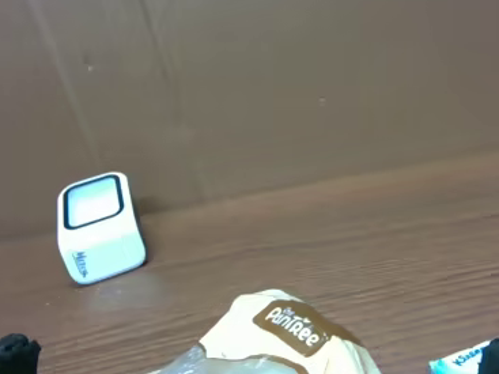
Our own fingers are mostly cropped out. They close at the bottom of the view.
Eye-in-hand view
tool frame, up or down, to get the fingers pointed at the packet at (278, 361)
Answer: down
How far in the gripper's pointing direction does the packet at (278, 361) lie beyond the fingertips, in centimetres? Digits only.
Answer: 15.5
